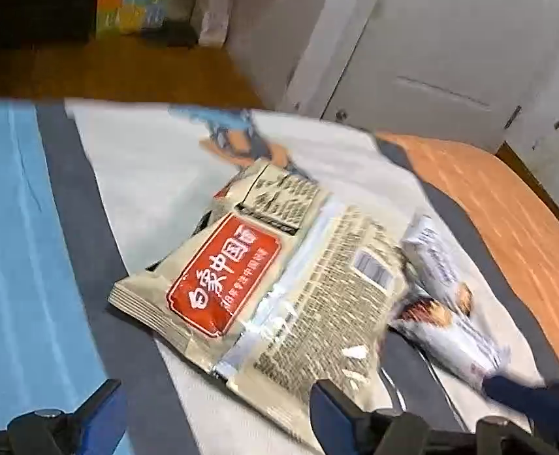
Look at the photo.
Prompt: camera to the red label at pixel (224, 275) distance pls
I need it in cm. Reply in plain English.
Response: The red label at pixel (224, 275) has a depth from the camera of 26.3 cm.

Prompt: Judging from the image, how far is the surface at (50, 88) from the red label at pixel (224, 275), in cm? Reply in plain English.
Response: A straight line from the surface at (50, 88) to the red label at pixel (224, 275) would be 111.9 cm long.

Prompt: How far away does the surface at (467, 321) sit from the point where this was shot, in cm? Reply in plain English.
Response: The distance from the camera to the surface at (467, 321) comes out to 34.1 cm.

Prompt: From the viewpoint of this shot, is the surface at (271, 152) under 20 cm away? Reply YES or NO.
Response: NO

